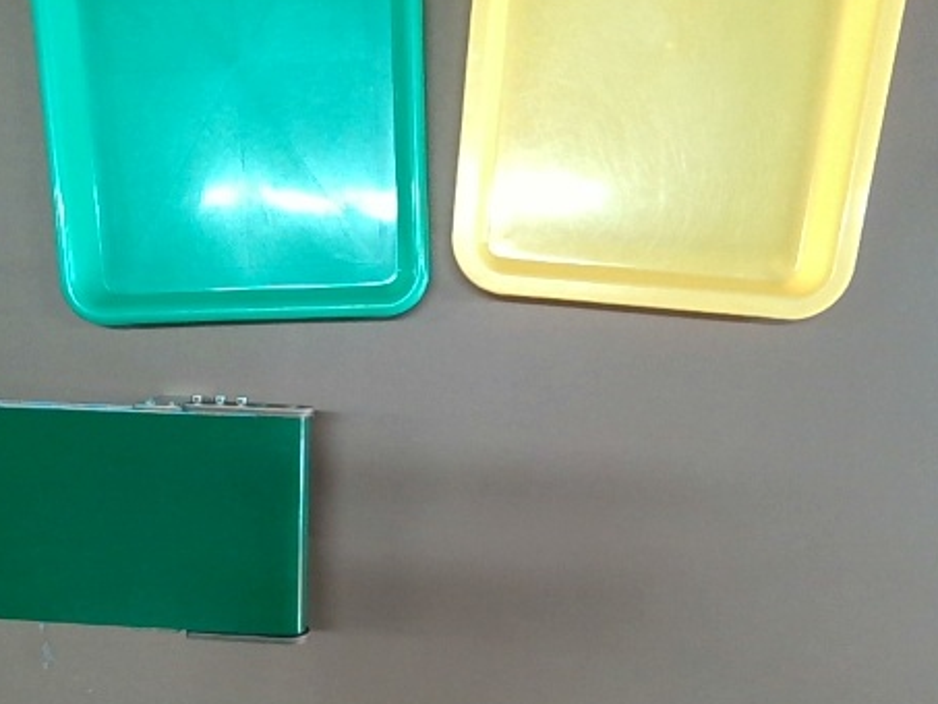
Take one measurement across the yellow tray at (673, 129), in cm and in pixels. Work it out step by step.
True size ≈ 26.3 cm
Opposite edges: (465, 114), (874, 149)
Size in the image = √((874 - 465)² + (149 - 114)²) = 410 px
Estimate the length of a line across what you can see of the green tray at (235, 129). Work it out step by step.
True size ≈ 25.0 cm
Opposite edges: (48, 150), (423, 140)
Size in the image = √((423 - 48)² + (150 - 140)²) = 375 px
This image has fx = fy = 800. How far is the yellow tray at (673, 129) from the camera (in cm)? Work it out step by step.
Depth = focal length · true size / size in the image = 800 · 26.3 / 410 = 51.3 cm
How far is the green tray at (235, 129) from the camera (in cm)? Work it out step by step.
Depth = focal length · true size / size in the image = 800 · 25.0 / 375 = 53.3 cm
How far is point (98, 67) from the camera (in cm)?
54.1
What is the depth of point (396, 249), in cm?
55.7
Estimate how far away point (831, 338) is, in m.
0.559
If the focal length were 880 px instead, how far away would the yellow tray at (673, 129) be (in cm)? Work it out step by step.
Depth = focal length · true size / size in the image = 880 · 26.3 / 410 = 56.4 cm
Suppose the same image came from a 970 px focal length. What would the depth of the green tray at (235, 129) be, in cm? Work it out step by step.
Depth = focal length · true size / size in the image = 970 · 25.0 / 375 = 64.7 cm
